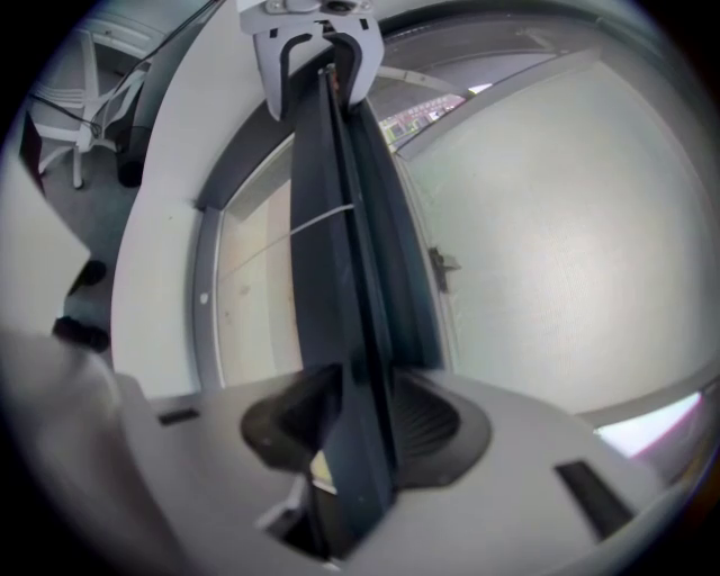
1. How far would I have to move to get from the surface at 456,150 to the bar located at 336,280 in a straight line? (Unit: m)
Looks like 0.508 m.
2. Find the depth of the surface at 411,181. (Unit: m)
About 0.447 m from the camera.
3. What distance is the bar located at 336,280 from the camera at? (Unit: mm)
The bar located at 336,280 sits about 125 mm away.
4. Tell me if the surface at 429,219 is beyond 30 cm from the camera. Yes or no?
yes
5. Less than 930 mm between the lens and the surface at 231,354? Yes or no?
yes
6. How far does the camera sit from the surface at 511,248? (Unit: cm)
About 28.4 cm from the camera.
